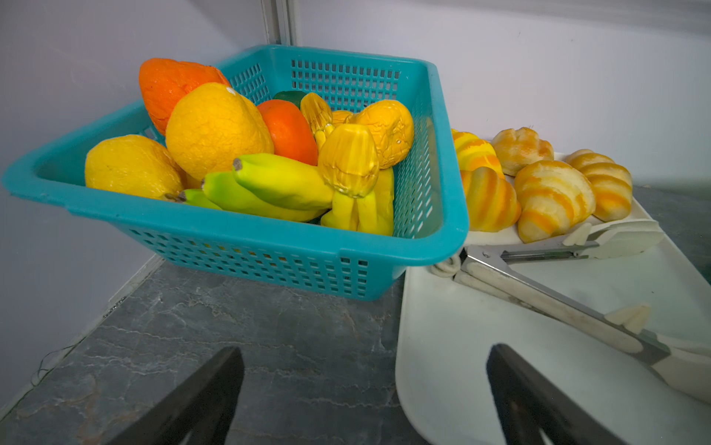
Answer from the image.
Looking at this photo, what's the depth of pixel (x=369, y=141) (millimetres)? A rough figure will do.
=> 150 millimeters
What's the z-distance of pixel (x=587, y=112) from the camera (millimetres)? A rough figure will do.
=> 356 millimeters
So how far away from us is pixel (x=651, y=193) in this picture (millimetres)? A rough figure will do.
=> 348 millimeters
